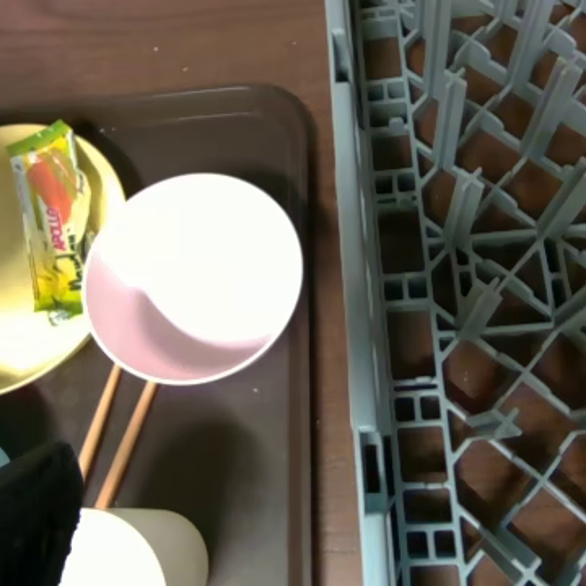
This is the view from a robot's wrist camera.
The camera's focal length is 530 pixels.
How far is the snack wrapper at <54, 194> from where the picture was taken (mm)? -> It's about 344mm away.
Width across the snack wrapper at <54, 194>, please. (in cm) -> About 4.2cm.
